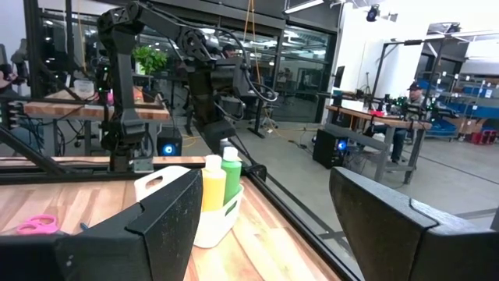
Q: What's the horizontal offset of the yellow bottle from the tool tip in this view? I need it in centimeters. Roughly is fine. Return JSON. Positive means right.
A: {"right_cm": -7}
Q: remaining end effector advance to the yellow bottle? I need it in centimeters. Roughly is fine. Return JSON.
A: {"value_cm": 29}
